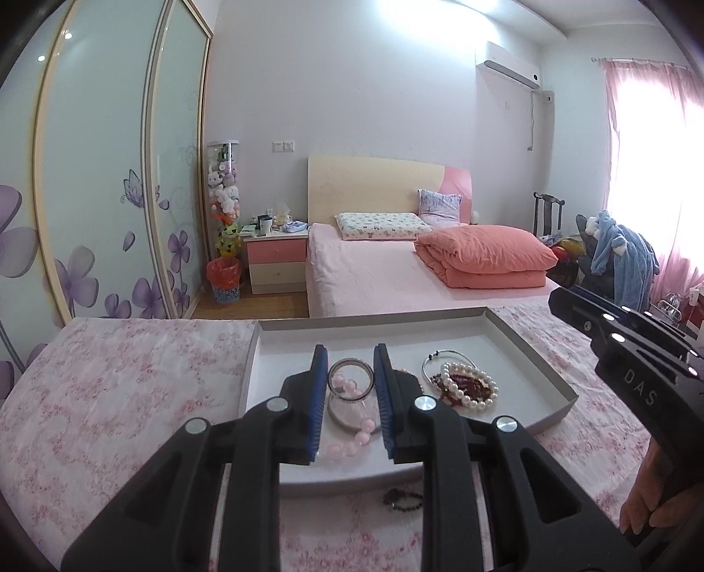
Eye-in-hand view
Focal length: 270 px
Q: Please give distance of the nightstand located at column 275, row 260 from the grey tray located at column 557, row 387. Use m. Roughly is fine.
A: 1.9 m.
Q: Compute the depth of the bed located at column 374, row 269 in camera coordinates. Use m. Roughly is fine.
A: 1.4 m.
Q: Camera-to-surface at column 565, row 206 range, in m? Roughly is fine.
A: 2.1 m.
Q: distance from camera to the surface at column 529, row 334, in m? Roughly is fine.
A: 0.4 m.
Q: How far is the nightstand located at column 275, row 260 from me, looking through this camera, in m? Roughly is fine.
A: 1.9 m.
